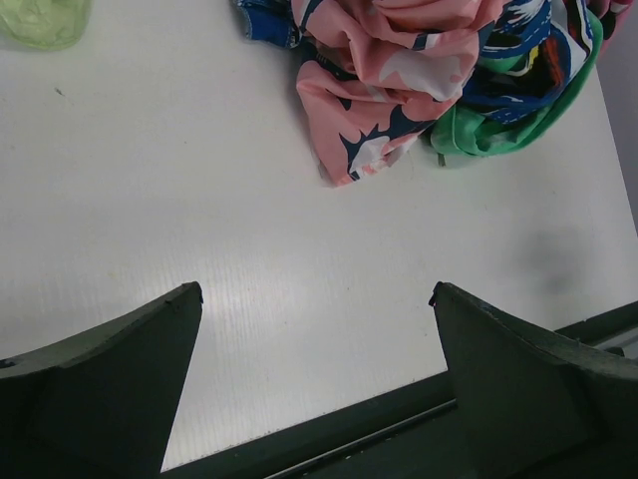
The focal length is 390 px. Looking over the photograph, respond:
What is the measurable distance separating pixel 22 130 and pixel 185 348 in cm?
22.6

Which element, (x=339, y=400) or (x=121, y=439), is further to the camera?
(x=339, y=400)

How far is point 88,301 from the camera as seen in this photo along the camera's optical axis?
259 millimetres

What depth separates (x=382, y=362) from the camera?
0.364 meters

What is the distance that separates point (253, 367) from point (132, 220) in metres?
0.143

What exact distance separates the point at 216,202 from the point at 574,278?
1.649 feet

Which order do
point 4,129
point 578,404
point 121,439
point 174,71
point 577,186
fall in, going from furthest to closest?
point 577,186, point 174,71, point 4,129, point 121,439, point 578,404

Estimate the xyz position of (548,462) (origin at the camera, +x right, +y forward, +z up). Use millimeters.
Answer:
(44, 76, -42)

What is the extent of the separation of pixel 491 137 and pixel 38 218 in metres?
0.416

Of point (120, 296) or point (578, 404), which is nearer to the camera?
point (578, 404)

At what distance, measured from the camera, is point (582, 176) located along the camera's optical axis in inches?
23.52

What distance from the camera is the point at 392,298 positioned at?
381 mm

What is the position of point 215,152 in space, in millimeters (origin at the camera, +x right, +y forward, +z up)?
(-86, 317, 76)

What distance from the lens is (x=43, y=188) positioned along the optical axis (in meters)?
0.257

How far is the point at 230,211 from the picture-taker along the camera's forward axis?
316mm

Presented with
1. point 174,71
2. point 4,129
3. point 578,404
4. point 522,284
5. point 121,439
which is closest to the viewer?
point 578,404

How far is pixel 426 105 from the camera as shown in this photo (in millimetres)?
319

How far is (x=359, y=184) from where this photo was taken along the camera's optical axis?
1.257 ft

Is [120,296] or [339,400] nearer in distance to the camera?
[120,296]

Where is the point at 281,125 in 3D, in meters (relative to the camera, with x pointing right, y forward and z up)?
(-0.036, 0.351, 0.108)

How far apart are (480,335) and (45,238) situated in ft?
0.885

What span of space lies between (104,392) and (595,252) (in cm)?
67.7

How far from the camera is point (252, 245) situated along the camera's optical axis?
32.1cm
